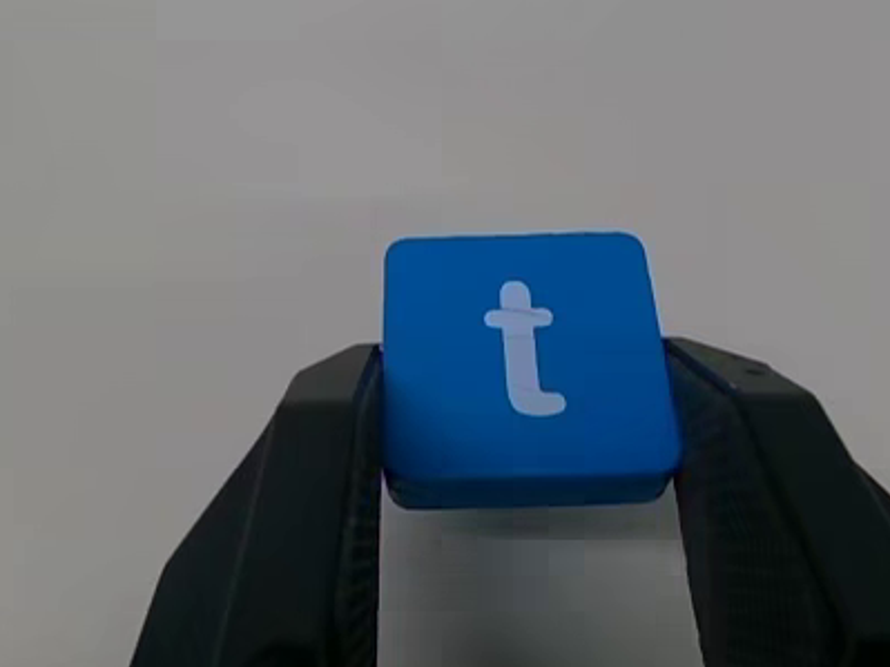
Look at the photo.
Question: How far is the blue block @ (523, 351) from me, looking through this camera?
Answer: 9.4 centimetres.

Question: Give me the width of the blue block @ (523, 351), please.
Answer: 3.0 centimetres.

